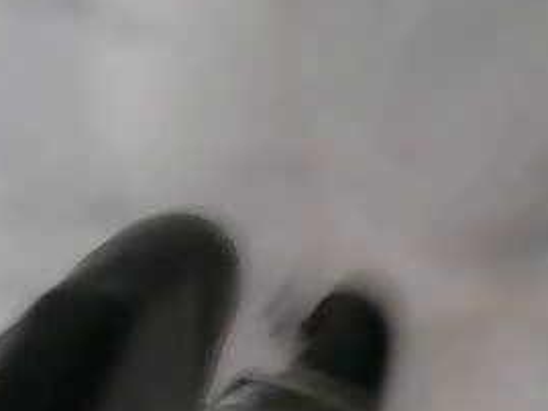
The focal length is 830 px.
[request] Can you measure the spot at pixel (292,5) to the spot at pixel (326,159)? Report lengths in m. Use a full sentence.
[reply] The vector from the spot at pixel (292,5) to the spot at pixel (326,159) has a length of 0.132 m.
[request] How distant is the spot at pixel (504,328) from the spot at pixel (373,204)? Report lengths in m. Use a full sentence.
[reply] The direct distance between the spot at pixel (373,204) and the spot at pixel (504,328) works out to 0.137 m.
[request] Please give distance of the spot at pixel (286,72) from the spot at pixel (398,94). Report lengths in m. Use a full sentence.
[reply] A string stretched from the spot at pixel (286,72) to the spot at pixel (398,94) would measure 0.094 m.
